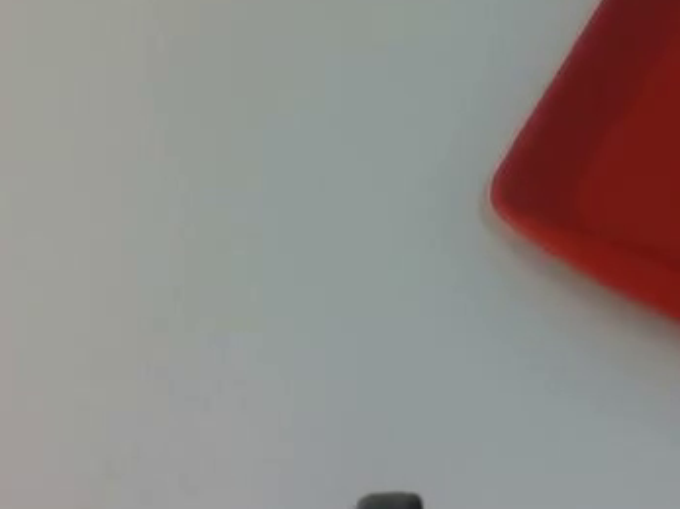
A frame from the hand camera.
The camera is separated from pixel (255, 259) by 21.5 inches.
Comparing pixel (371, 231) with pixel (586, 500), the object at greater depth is pixel (371, 231).
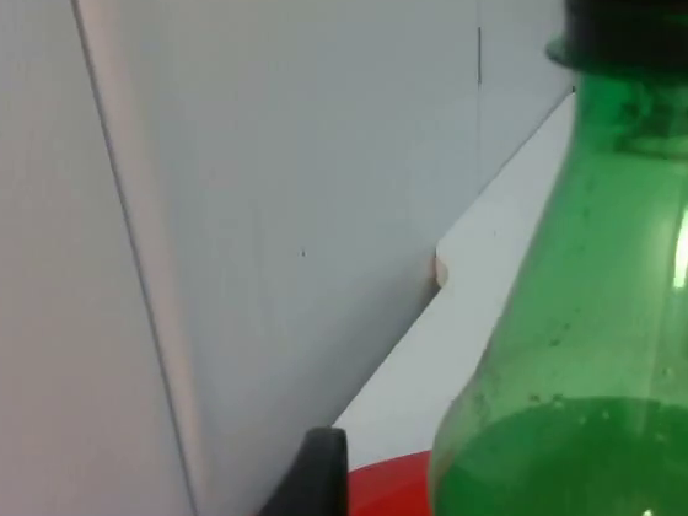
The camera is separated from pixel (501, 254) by 21.3 inches.
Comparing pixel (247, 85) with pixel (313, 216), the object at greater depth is pixel (313, 216).
